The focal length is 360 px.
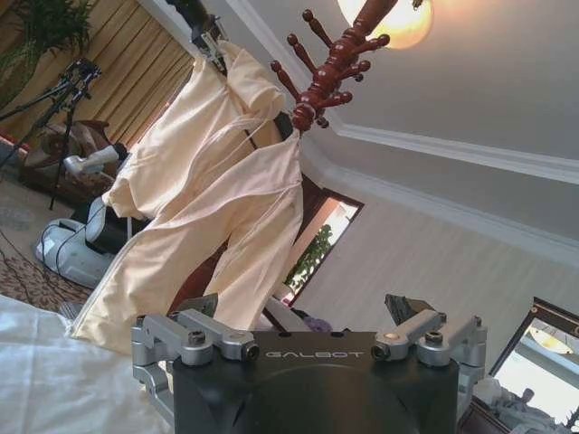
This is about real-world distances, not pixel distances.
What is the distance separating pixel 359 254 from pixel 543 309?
2045 millimetres

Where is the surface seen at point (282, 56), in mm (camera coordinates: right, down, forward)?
(-33, -1706, 3697)

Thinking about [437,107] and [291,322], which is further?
[291,322]

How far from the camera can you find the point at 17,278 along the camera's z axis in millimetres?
1872

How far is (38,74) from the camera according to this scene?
3.859 meters

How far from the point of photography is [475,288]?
3434mm

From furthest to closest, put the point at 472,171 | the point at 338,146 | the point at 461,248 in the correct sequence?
the point at 338,146
the point at 461,248
the point at 472,171

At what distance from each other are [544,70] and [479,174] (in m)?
1.249

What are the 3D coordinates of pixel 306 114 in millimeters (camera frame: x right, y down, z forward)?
(58, -297, 1004)

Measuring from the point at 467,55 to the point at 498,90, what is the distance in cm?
32.3

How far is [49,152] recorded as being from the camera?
3300 millimetres

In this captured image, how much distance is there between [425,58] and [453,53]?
0.228 m

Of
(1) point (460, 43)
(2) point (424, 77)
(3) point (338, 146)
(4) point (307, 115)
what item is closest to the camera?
(4) point (307, 115)

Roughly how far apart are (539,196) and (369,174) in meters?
2.409

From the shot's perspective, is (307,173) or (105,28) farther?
(307,173)

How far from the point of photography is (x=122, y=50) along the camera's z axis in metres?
4.375

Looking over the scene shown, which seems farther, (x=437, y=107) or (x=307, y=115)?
(x=437, y=107)

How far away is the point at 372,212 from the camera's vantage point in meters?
4.790

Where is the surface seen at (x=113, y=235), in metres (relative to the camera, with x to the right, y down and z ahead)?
(-1.086, 0.104, 2.222)

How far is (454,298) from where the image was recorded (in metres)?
3.514

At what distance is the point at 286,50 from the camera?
12.010 ft

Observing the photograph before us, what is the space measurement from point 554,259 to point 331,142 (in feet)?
9.286

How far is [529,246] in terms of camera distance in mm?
3313
